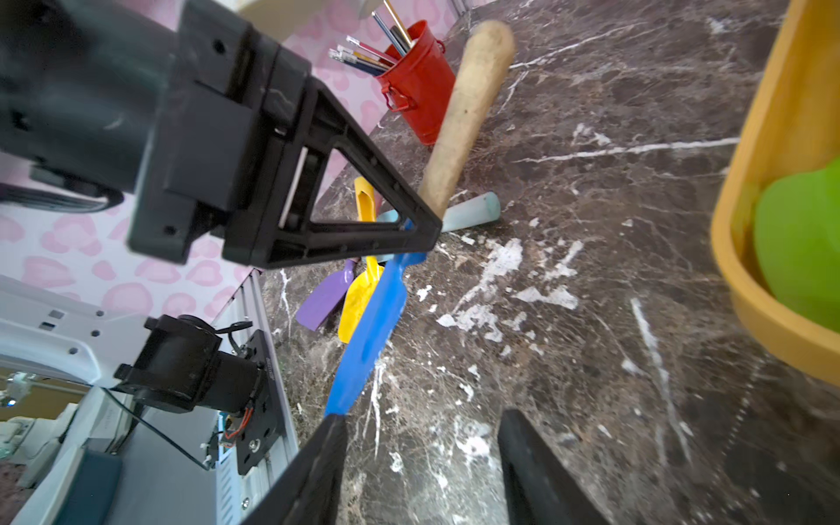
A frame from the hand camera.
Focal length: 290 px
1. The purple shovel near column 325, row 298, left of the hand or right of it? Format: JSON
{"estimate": "left"}
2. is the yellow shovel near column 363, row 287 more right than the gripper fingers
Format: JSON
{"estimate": false}
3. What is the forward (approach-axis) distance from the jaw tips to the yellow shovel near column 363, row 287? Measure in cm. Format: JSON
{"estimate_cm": 25.4}
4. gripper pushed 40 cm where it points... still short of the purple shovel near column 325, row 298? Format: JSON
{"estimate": false}
